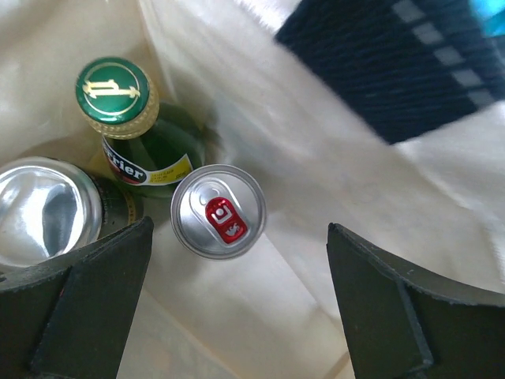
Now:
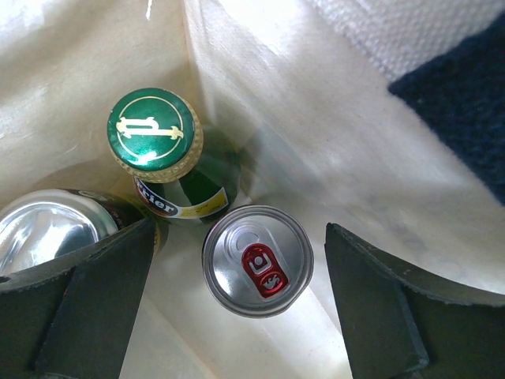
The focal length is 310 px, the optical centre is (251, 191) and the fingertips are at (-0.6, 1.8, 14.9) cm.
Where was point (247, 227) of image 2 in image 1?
[208, 183]
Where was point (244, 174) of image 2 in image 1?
[209, 149]
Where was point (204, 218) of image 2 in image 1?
[172, 184]
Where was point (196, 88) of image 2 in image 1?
[155, 67]
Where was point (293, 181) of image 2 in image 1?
[249, 145]
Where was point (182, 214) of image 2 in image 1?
[151, 180]
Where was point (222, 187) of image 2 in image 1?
[185, 154]
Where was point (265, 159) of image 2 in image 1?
[223, 127]
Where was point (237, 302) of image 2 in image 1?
[202, 249]
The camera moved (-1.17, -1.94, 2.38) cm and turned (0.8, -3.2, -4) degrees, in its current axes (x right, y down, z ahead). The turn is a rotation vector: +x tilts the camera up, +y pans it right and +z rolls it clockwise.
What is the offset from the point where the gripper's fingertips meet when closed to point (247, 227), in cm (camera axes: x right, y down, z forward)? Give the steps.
Match in image 1: (208, 183)
Lens distortion: small
Corrected for the turn = (208, 183) rotated by (-0.8, 3.2, 4) degrees = (226, 185)
Shift in y = 185 − 227 = -42 px
Pixels from centre = 185 − 191 = -6 px
Depth = (focal length × move down − pixels from centre × move ahead) / shift = (310 × (-1.94) − (-6) × 2.38) / (-42) = (-601.4 − (-14.28)) / (-42) = -587.12 / (-42) = 14.0 cm
Right of the camera = (x − centre x) × depth / focal length = (247 − 251) × 14.0 / 310 = -0.2 cm
Down from the camera = (y − centre y) × depth / focal length = (227 − 191) × 14.0 / 310 = 1.6 cm
From the fingertips = (right, down, depth) − fingertips = (-0.2, 1.6, 14.0) − (-0.6, 1.8, 14.9) = (0.4, -0.2, -0.9) cm
Would the fingertips close on that exact spot? yes
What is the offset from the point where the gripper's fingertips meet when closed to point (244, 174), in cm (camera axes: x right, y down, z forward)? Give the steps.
Match in image 1: (209, 149)
Lens distortion: small
Corrected for the turn = (209, 149) rotated by (-0.8, 3.2, 4) degrees = (229, 151)
Shift in y = 151 − 174 = -23 px
Pixels from centre = 151 − 191 = -40 px
Depth = (focal length × move down − pixels from centre × move ahead) / shift = (310 × (-1.94) − (-40) × 2.38) / (-23) = (-601.4 − (-95.2)) / (-23) = -506.2 / (-23) = 22.0 cm
Right of the camera = (x − centre x) × depth / focal length = (244 − 251) × 22.0 / 310 = -0.5 cm
Down from the camera = (y − centre y) × depth / focal length = (174 − 191) × 22.0 / 310 = -1.2 cm
From the fingertips = (right, down, depth) − fingertips = (-0.5, -1.2, 22.0) − (-0.6, 1.8, 14.9) = (0.1, -3.0, 7.1) cm
Would the fingertips close on that exact spot? no
